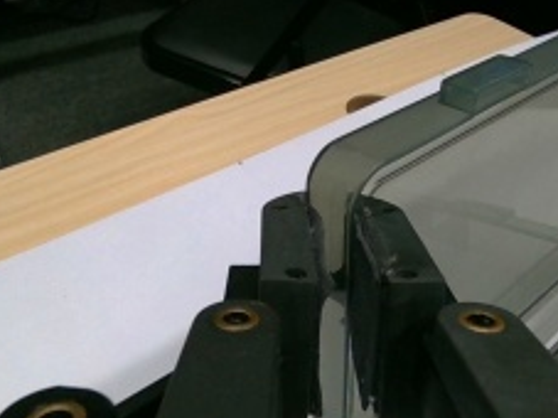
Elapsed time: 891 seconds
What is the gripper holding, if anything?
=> It seems to be holding the edge of a clear plastic object that looks like a lid.
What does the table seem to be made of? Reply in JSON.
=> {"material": "wood"}
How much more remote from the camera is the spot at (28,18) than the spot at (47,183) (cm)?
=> approx. 146.1 centimetres
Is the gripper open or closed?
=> The gripper's jaws are nearly closed, with a thin edge between them.
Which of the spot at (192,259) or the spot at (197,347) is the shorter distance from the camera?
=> the spot at (197,347)
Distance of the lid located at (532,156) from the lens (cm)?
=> approx. 17.1 centimetres
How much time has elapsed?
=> The elapsed time is 891 seconds.
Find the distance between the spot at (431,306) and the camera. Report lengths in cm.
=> approx. 7.7 centimetres
